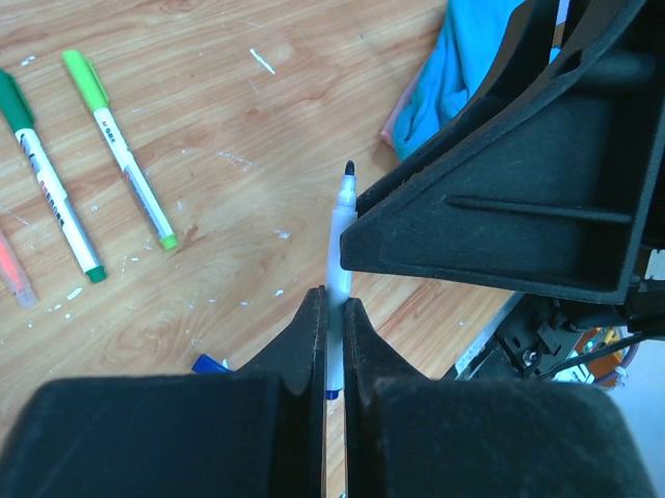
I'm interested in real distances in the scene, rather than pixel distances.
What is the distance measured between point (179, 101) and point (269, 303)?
0.522 feet

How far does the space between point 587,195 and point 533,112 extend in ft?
0.102

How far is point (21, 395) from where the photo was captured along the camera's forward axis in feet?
0.714

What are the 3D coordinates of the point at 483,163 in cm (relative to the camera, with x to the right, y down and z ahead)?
(4.1, -2.5, 11.5)

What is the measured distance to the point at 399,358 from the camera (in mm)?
89

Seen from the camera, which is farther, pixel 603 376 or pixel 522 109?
pixel 603 376

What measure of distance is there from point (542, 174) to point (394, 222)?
0.045 metres

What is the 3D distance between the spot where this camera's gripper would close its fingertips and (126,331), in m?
0.163

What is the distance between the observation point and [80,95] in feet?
0.860

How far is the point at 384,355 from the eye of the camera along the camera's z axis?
0.090 m

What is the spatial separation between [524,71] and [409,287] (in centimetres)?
21.3

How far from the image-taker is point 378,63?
0.377 m

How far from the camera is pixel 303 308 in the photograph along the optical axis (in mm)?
125

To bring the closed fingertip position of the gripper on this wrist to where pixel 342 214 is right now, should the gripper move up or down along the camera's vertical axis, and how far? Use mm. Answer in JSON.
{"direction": "up", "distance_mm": 32}

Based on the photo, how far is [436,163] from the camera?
0.117 m

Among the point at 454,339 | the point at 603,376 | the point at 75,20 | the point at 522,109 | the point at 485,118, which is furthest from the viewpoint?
the point at 603,376

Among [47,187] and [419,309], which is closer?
[47,187]

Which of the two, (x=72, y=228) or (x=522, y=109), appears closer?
(x=522, y=109)

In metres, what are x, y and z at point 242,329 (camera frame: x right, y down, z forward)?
(-0.065, 0.052, 0.274)

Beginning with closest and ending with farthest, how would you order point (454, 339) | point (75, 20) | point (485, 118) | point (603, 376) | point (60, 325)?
1. point (485, 118)
2. point (60, 325)
3. point (75, 20)
4. point (454, 339)
5. point (603, 376)

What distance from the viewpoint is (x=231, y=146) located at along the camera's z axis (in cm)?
29.8

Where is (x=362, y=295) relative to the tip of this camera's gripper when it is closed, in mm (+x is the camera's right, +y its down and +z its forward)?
(19, 15, 169)

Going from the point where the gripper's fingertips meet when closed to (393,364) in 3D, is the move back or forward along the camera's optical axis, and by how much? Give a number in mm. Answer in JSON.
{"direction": "back", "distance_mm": 65}

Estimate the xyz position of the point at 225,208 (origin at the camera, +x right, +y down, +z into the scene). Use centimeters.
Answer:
(-8.0, -3.2, 28.7)

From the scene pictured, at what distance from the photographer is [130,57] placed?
281 millimetres

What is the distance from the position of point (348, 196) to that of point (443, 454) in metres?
0.111

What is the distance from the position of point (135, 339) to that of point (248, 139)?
0.161 meters
